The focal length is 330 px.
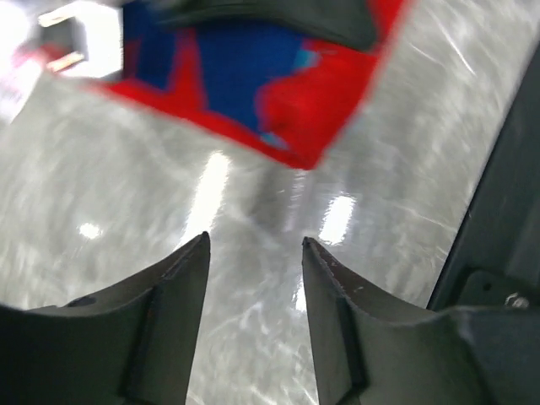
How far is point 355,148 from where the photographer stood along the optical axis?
0.230 m

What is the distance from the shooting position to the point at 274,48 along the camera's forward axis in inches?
8.52

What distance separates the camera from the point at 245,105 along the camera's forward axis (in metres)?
0.225

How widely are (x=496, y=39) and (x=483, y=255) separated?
148 mm

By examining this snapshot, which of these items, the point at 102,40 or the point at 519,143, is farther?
the point at 519,143

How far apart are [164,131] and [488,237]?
0.241 meters

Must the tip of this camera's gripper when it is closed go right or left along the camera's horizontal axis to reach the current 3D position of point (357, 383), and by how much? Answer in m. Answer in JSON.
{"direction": "right", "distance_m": 0.023}

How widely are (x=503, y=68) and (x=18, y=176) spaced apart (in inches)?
13.71

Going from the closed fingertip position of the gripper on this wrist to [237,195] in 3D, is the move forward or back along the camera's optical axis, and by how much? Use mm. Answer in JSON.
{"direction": "forward", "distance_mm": 86}

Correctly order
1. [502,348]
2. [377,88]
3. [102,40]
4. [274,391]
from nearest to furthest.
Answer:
[502,348] < [102,40] < [377,88] < [274,391]

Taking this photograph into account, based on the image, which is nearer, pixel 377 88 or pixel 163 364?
pixel 163 364

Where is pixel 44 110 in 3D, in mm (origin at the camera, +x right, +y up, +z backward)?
(-159, 67, -231)

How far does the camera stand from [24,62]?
0.228 metres

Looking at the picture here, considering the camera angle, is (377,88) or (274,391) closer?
(377,88)

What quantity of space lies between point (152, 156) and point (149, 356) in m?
0.179

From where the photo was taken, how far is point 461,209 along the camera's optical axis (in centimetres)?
23.3

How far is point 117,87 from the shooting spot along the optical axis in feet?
0.747

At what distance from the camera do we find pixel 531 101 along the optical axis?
22.2 centimetres

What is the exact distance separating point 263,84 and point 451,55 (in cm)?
12.9

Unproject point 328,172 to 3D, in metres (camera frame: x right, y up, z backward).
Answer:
(0.042, 0.023, -0.232)

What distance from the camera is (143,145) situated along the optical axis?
23.3 cm

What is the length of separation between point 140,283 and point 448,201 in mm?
218

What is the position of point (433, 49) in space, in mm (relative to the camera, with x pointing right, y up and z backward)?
(111, 105, -221)

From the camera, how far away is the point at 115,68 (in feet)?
0.607

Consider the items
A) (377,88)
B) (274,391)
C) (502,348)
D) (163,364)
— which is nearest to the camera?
(502,348)

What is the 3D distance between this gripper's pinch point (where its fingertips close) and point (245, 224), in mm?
89

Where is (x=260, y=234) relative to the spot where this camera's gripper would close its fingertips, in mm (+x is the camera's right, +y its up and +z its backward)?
(0, -4, -89)
